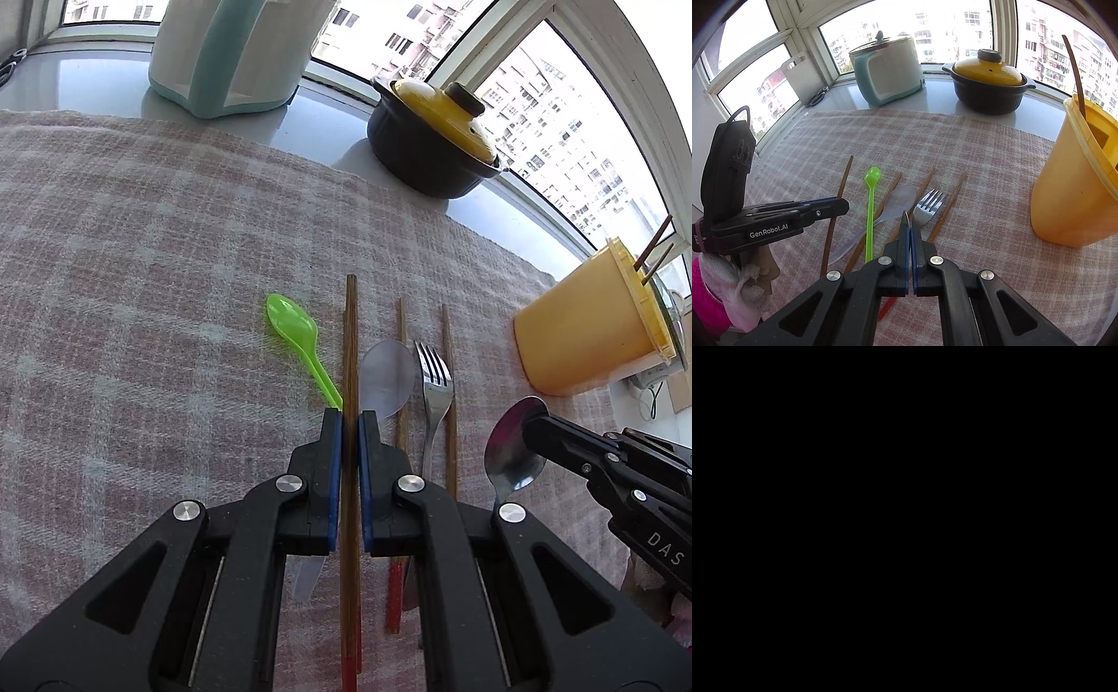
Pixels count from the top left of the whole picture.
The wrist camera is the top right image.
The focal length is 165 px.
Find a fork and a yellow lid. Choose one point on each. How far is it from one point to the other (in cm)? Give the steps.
Fork: at (928, 206), depth: about 19.4 cm
Yellow lid: at (986, 73), depth: about 21.0 cm
Difference in the image plane: about 24.7 cm
Depth difference = 21.0 - 19.4 = 1.6 cm
Straight-line distance = sqrt(difference in the image plane^2 + depth difference^2) = sqrt(24.7^2 + 1.6^2) = 24.8 cm
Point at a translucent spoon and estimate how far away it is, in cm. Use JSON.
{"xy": [901, 200], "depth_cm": 21.7}
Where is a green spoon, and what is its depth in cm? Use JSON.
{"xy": [871, 186], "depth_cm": 23.3}
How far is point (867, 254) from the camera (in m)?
0.179
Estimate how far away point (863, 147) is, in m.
0.291
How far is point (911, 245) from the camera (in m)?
0.099
